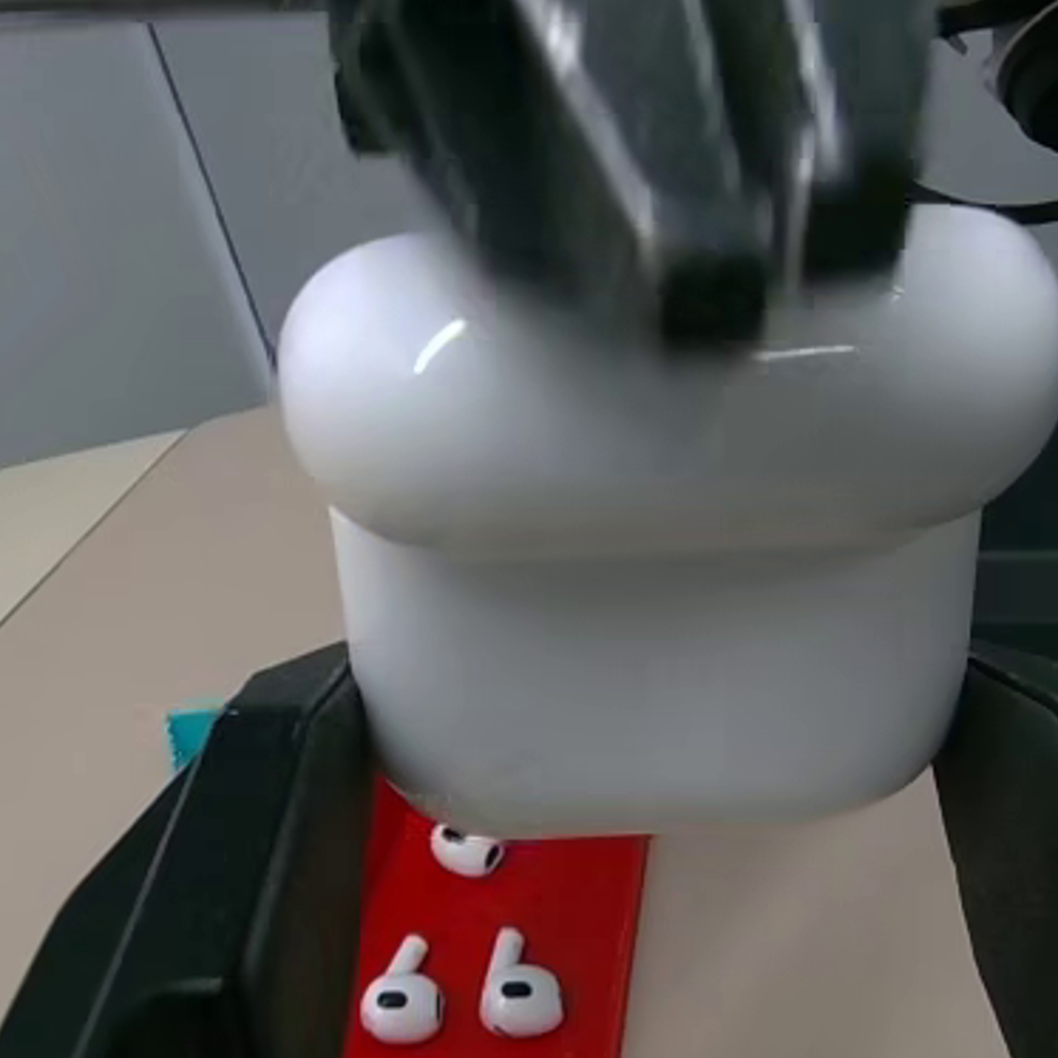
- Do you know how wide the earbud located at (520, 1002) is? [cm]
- 1.5 centimeters
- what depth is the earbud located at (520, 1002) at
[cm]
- 23.1 centimeters
